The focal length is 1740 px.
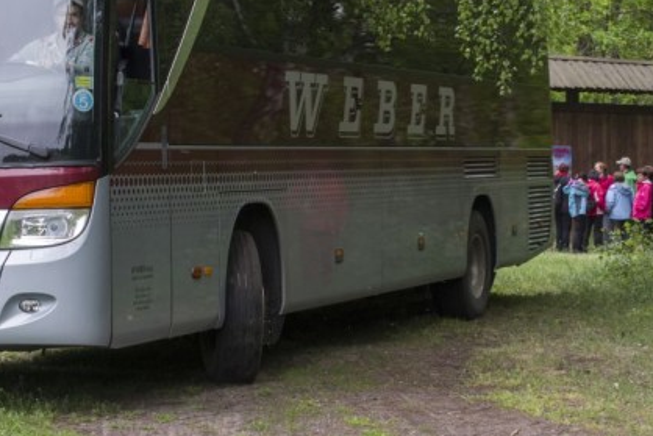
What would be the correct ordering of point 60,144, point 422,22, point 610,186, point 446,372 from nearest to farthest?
point 60,144 → point 446,372 → point 422,22 → point 610,186

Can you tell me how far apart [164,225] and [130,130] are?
0.74 metres

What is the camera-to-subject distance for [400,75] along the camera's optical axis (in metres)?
15.6

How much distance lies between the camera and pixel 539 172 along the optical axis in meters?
20.4

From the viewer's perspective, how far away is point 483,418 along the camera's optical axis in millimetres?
10440

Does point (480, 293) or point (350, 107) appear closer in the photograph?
point (350, 107)

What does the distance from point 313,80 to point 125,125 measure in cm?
324

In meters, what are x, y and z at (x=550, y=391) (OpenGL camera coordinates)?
(1.47, -1.13, -11.49)

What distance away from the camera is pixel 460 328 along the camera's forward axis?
1660 centimetres

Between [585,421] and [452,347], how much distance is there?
468cm

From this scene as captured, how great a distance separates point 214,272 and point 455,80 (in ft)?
20.0

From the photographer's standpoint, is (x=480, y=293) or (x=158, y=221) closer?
(x=158, y=221)

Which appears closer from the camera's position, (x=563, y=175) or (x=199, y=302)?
(x=199, y=302)

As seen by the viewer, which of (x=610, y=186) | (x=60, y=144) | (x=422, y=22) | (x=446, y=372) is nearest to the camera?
(x=60, y=144)

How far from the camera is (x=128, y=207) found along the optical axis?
1050 centimetres

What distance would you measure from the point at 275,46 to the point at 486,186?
19.2 ft

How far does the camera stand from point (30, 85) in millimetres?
10151

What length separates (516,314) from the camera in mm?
18120

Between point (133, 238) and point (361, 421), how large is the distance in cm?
177

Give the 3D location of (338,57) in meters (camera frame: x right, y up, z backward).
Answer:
(0.10, 1.31, -14.13)

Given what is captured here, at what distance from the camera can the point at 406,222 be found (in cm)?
1559

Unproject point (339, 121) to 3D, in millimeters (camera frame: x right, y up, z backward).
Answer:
(108, 786, -14065)

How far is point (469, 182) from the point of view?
17.6 meters
